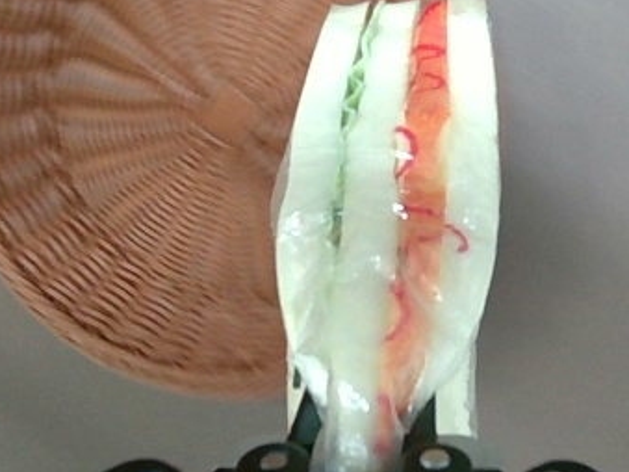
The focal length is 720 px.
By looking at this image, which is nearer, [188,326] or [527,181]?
[527,181]

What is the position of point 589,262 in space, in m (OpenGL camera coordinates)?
(0.155, -0.016, -0.393)

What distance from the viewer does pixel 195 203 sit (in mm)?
426

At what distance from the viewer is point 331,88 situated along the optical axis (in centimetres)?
18.8

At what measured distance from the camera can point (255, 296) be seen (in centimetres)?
42.8

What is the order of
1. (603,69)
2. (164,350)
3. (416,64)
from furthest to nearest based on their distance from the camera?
(164,350)
(603,69)
(416,64)

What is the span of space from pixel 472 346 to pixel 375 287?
0.076ft

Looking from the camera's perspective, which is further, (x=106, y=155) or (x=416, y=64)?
(x=106, y=155)

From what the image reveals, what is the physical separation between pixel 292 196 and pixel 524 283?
0.27 metres

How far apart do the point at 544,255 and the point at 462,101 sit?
0.810 feet

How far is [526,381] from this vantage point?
419 millimetres

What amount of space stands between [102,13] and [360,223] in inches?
12.26

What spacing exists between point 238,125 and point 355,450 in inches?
11.67

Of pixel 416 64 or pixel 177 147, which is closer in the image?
pixel 416 64

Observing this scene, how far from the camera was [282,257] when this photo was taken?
16.3cm

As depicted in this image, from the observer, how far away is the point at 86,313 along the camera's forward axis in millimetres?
425

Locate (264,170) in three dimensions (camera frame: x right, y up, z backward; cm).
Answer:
(-2.7, 3.7, -41.1)

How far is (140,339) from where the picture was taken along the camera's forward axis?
0.42 m

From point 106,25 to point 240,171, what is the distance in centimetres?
11.1

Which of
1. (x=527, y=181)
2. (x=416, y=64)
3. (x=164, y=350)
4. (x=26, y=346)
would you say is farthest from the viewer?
(x=26, y=346)

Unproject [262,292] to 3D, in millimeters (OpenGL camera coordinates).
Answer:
(-28, -32, -426)

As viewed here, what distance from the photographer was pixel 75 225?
1.450 feet

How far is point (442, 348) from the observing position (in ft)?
0.47
